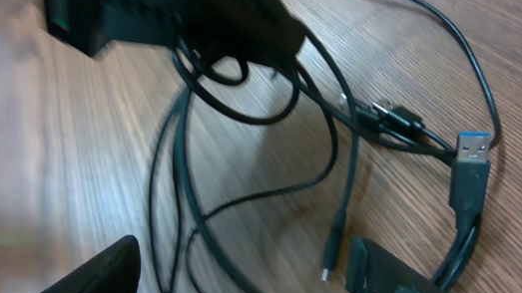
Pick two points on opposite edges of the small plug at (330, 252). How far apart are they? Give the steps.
Actual size ≈ 4.2 cm
Edges: (324, 280), (341, 210)
Size in the image = √((341 − 324)² + (280 − 210)²) = 72 px
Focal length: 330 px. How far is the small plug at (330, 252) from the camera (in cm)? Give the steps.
Depth = focal length × actual size ÷ size in the image = 330 × 4.2 ÷ 72 = 19.2 cm
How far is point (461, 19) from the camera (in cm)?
23.0
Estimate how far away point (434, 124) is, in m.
0.205
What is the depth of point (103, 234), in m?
0.262
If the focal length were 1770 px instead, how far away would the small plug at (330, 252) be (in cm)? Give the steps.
Depth = focal length × actual size ÷ size in the image = 1770 × 4.2 ÷ 72 = 103.2 cm
